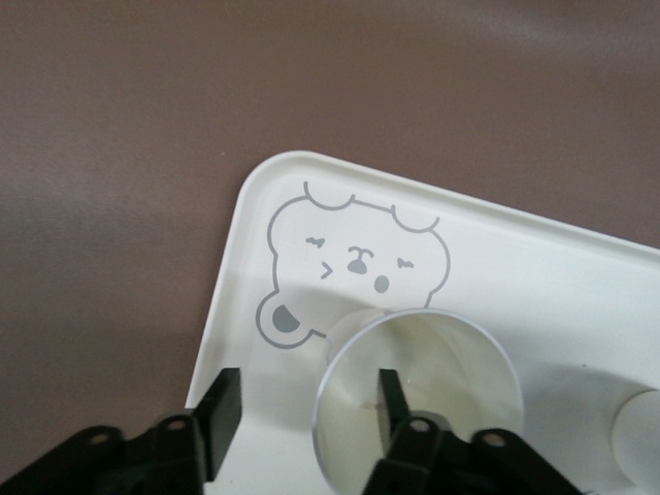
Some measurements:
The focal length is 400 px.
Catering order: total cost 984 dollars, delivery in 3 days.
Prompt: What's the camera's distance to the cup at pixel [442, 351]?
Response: 207 mm.

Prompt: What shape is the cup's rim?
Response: The cup's rim is round.

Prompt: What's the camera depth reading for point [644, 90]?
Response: 244 mm.

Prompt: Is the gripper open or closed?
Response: The gripper is open.

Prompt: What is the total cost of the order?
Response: The total cost is 984 dollars.

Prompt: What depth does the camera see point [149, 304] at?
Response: 204 mm.

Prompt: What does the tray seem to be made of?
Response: The tray seems to be made of plastic.

